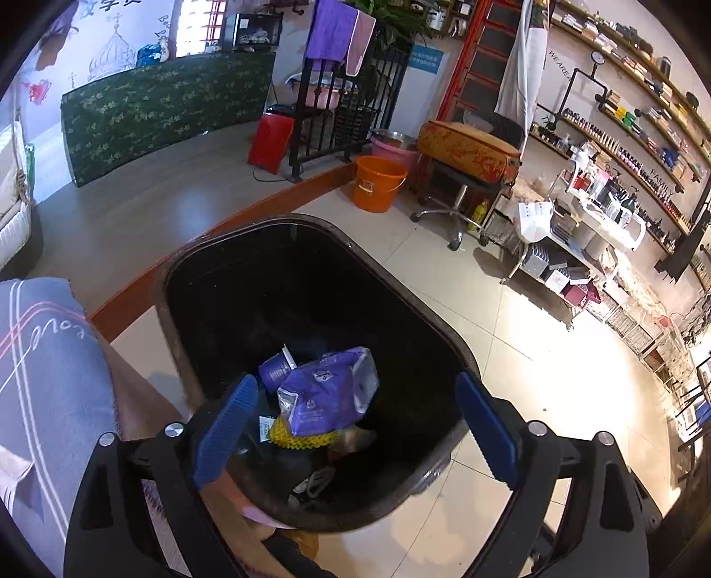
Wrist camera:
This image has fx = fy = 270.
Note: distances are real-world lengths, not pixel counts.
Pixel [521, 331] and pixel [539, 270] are 32.4 cm apart.
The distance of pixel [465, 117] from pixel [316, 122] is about 80.8 cm.
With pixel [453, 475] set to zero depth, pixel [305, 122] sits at 55.6 cm.
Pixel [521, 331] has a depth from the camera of 108.8 cm.
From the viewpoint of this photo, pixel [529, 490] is 4.2 cm away.
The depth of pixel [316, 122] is 119.0 cm.
